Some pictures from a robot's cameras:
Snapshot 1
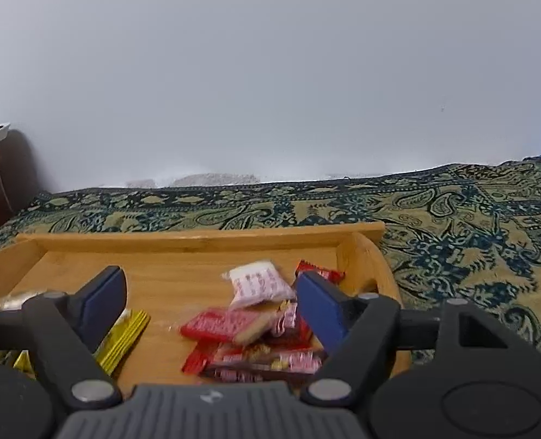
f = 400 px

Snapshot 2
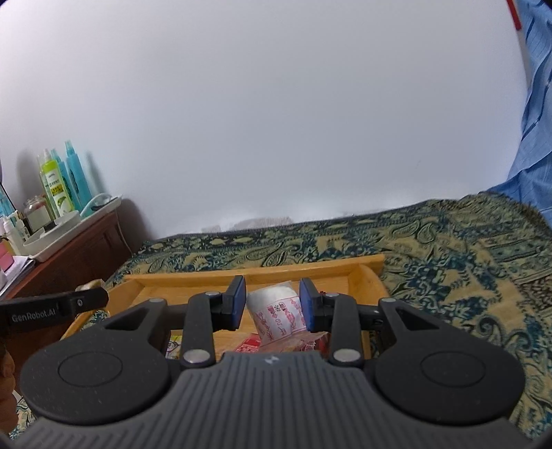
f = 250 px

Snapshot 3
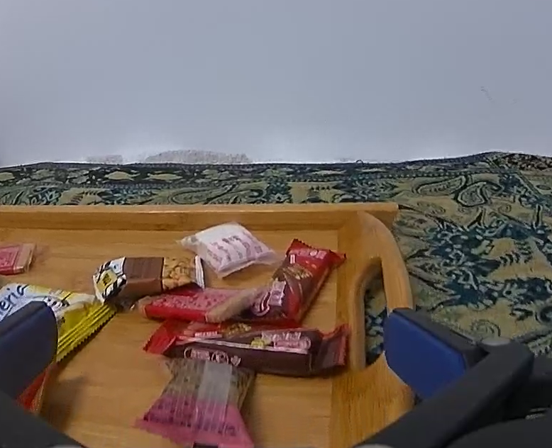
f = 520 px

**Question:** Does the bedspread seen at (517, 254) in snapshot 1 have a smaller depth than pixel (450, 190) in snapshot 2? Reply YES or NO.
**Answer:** YES.

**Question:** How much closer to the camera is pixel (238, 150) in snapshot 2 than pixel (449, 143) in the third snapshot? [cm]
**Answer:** 10.3

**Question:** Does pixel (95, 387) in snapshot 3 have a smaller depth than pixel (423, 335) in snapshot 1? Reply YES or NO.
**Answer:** NO.

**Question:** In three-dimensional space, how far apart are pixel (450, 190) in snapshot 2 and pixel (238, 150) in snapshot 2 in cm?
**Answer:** 44.0

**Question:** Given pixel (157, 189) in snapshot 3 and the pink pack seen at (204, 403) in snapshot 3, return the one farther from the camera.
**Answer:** pixel (157, 189) in snapshot 3

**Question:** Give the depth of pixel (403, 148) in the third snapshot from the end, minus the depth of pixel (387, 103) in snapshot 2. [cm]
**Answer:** 15.3

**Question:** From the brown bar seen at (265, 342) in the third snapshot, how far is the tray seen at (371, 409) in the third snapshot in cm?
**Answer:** 6.3

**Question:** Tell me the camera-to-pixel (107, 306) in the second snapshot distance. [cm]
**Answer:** 28.7

